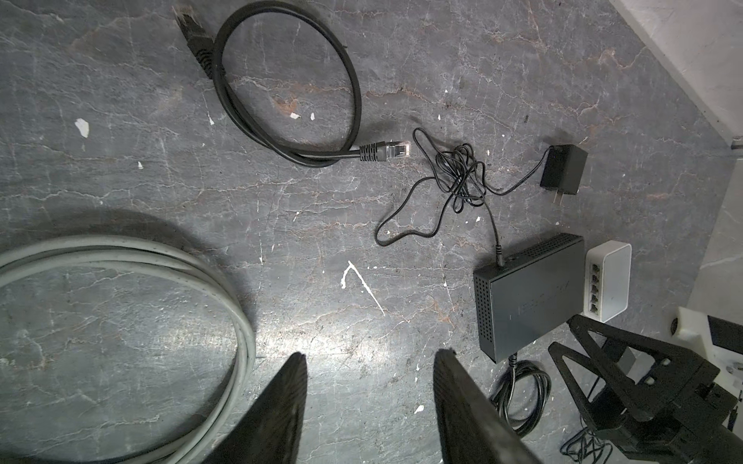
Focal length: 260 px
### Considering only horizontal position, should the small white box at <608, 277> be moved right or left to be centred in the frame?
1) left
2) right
1)

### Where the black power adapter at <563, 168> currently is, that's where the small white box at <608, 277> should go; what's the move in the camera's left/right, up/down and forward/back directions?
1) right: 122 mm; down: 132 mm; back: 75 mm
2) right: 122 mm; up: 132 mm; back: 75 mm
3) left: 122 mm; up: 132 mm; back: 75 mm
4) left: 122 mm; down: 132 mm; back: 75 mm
3)

